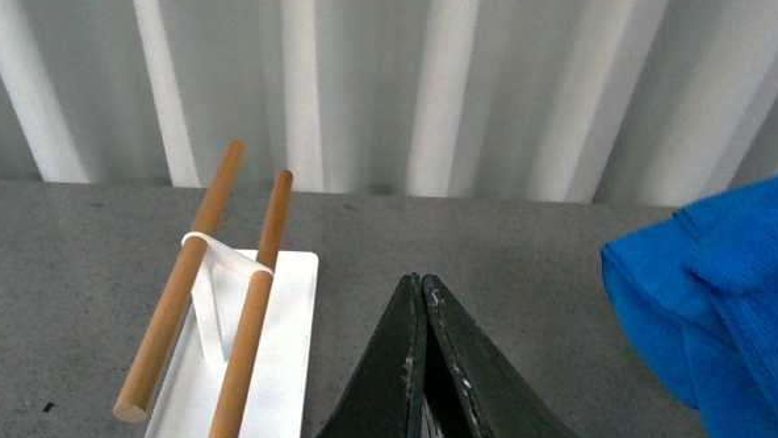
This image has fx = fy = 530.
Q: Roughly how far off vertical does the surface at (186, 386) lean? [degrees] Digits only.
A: 89
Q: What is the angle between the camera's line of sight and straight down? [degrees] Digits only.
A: 53
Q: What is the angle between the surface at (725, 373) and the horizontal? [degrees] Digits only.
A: 79
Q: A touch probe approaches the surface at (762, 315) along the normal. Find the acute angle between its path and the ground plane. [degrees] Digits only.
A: 53
